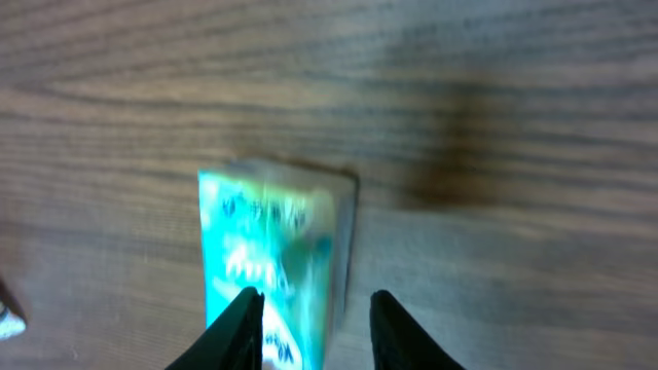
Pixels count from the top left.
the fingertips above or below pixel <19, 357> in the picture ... Above.
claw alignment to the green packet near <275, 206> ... 1.6 cm left, then 2.1 cm up.
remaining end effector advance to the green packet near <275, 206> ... 2.1 cm.
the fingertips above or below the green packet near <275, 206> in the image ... Below.
